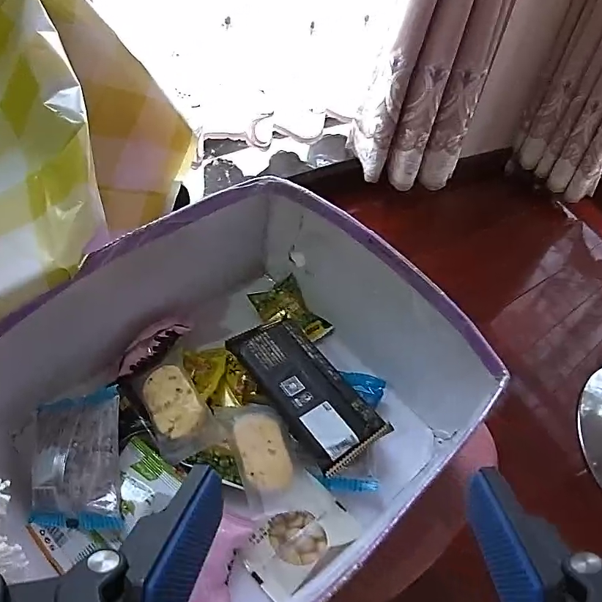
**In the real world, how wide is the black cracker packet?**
About 55 millimeters across.

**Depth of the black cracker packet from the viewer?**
Looks like 318 millimeters.

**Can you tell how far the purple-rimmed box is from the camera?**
That's 341 millimeters.

